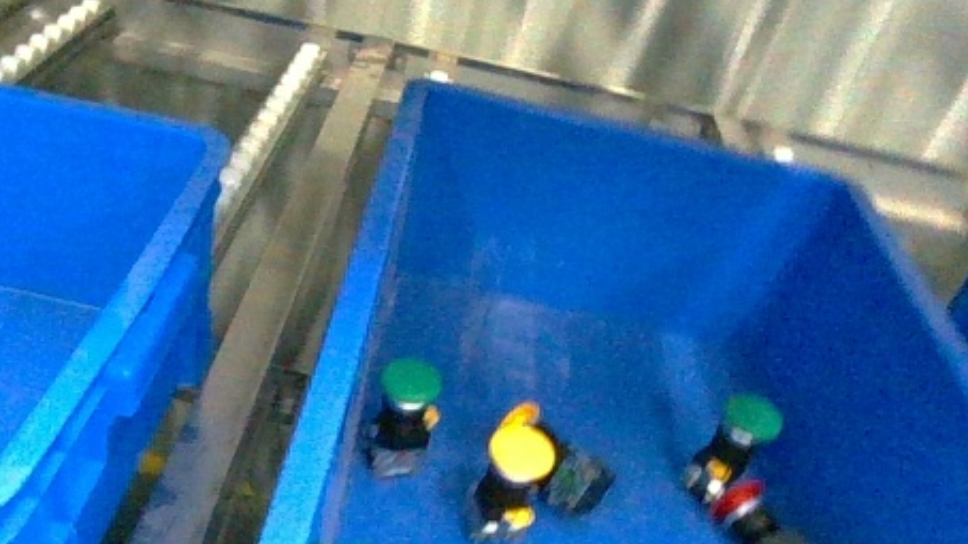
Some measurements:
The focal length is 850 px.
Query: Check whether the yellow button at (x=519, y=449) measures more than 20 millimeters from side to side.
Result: yes
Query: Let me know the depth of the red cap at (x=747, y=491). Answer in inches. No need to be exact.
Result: The depth is 23 inches.
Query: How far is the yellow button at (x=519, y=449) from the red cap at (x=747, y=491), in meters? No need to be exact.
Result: Approximately 0.19 meters.
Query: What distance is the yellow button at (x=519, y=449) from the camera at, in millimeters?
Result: Maybe 506 millimeters.
